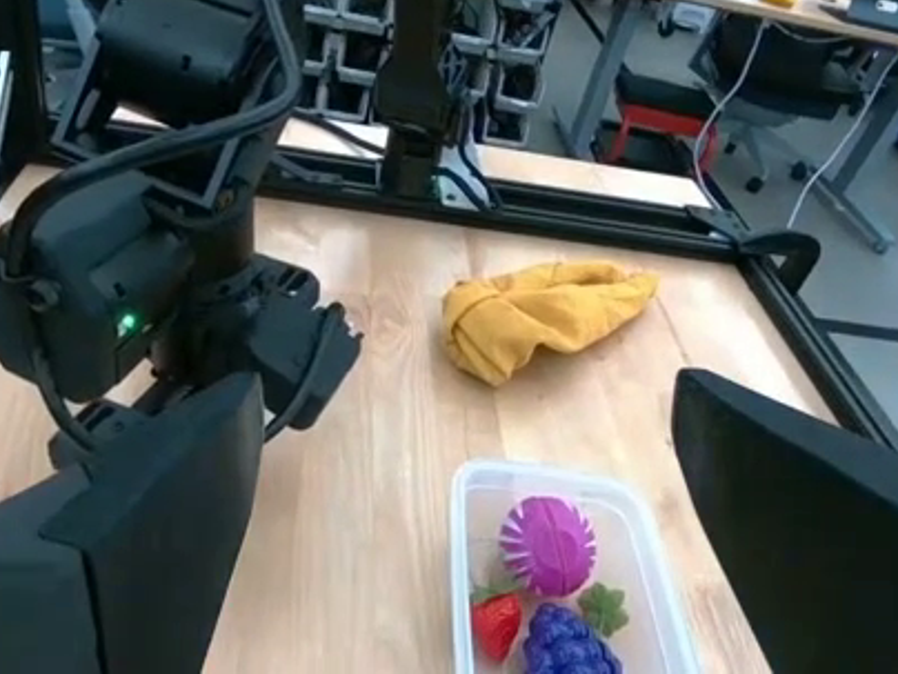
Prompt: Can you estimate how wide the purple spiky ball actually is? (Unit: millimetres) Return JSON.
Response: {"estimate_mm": 54}

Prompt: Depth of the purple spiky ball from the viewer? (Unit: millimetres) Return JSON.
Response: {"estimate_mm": 402}

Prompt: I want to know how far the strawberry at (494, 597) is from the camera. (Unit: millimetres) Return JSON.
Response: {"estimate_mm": 396}

